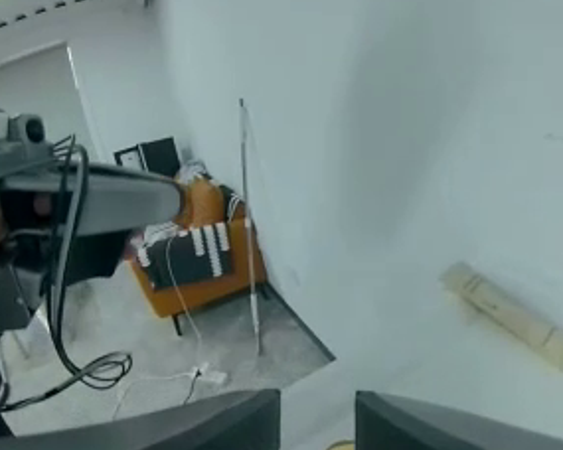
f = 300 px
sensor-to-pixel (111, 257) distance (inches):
7.2
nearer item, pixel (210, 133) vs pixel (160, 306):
pixel (160, 306)
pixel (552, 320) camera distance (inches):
10.8
